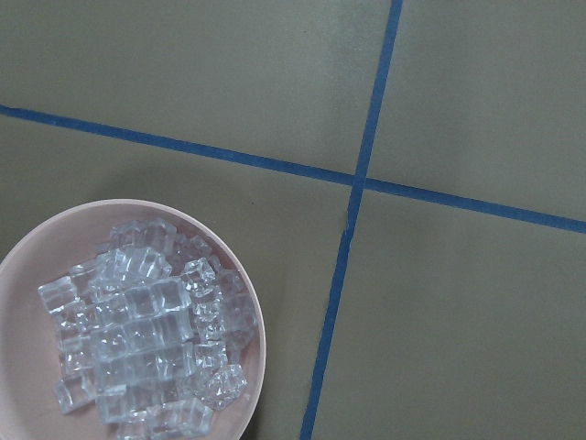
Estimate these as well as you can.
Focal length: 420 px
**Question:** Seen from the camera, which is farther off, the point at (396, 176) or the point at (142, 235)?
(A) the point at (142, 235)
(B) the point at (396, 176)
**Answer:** (B) the point at (396, 176)

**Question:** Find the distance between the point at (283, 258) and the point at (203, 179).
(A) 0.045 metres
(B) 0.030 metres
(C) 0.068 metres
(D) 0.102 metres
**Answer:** (D) 0.102 metres

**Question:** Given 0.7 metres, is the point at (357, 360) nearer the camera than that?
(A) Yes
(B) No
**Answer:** (A) Yes

